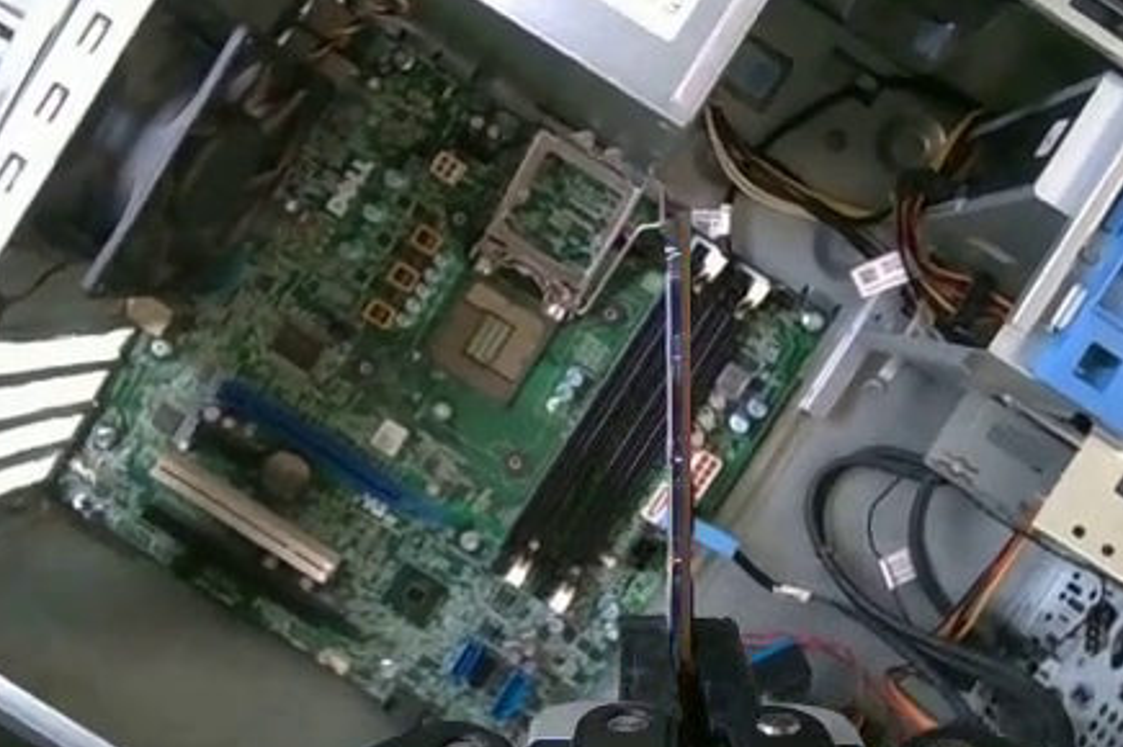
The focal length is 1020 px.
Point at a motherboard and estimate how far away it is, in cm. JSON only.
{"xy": [387, 439], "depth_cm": 43.4}
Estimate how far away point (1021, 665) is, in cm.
43.5
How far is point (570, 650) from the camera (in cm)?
43.9
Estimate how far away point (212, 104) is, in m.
0.295
